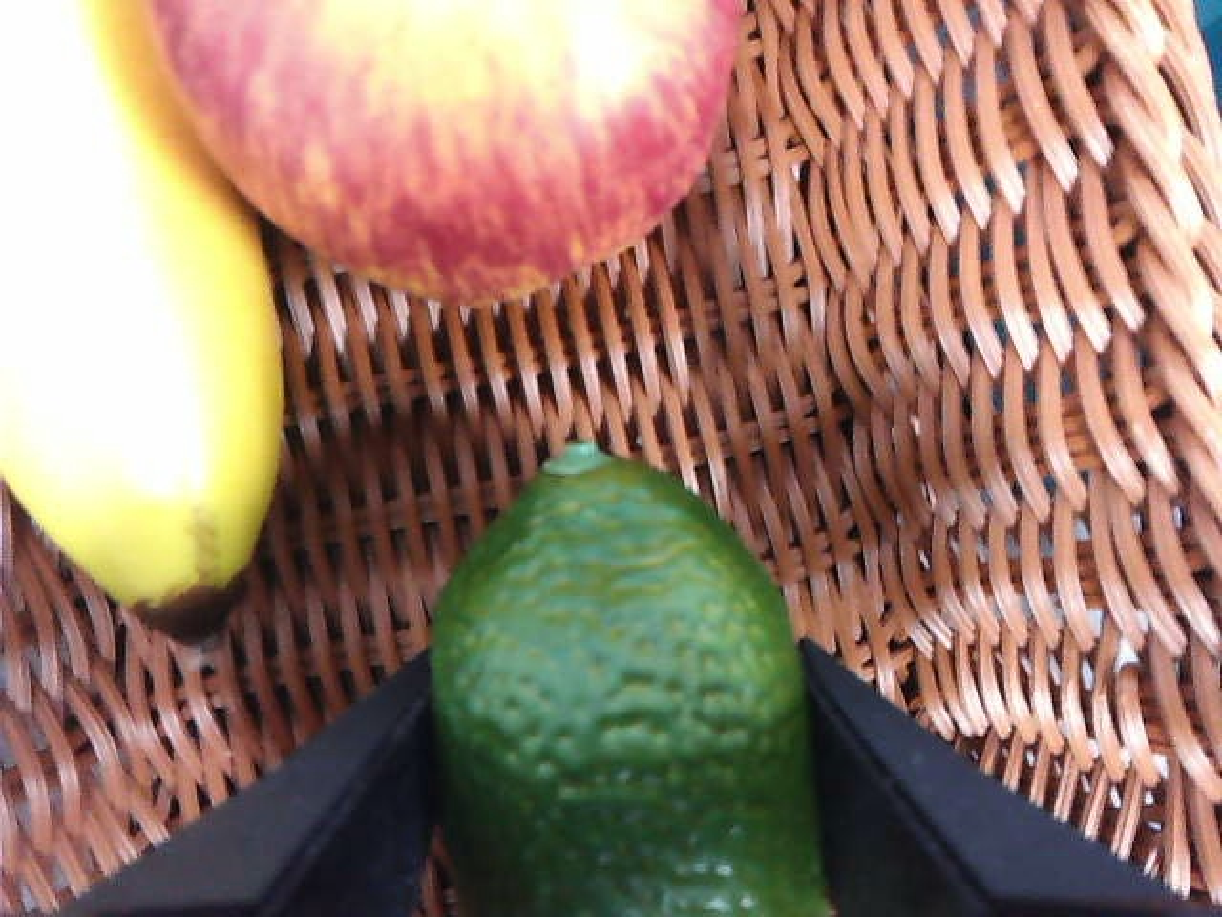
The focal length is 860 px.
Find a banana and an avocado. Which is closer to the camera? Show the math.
Banana: at (115, 344), depth ≈ 10.7 cm
Avocado: at (611, 705), depth ≈ 8.7 cm
Compare the depths: 8.7 < 10.7
Answer: avocado
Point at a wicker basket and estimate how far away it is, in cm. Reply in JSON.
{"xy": [993, 384], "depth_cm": 12.8}
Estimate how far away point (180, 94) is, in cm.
10.1
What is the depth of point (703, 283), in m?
0.153
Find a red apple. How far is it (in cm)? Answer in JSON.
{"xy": [449, 134], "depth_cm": 9.0}
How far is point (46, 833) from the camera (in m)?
0.140
